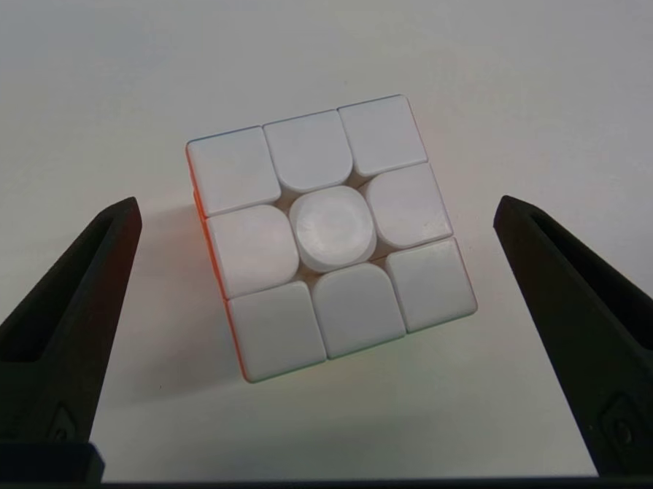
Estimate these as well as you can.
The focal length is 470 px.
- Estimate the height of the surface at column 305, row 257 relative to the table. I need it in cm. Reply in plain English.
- Relative to the table, the height of the surface at column 305, row 257 is 5.6 cm.
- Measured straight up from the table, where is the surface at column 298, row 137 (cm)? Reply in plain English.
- Relative to the table, the height of the surface at column 298, row 137 is 5.7 cm.
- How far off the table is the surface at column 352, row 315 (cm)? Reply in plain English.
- The surface at column 352, row 315 is 5.6 cm above the table.
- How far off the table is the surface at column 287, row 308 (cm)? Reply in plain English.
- Measured up from the table, the surface at column 287, row 308 is at 5.6 cm.
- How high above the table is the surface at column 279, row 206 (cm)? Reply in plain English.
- The surface at column 279, row 206 is 5.5 cm above the table.
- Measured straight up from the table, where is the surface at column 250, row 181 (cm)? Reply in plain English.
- Relative to the table, the height of the surface at column 250, row 181 is 5.7 cm.
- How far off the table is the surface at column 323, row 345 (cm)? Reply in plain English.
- Relative to the table, the height of the surface at column 323, row 345 is 5.6 cm.
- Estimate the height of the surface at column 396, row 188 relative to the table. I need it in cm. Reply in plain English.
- The surface at column 396, row 188 is 5.6 cm above the table.
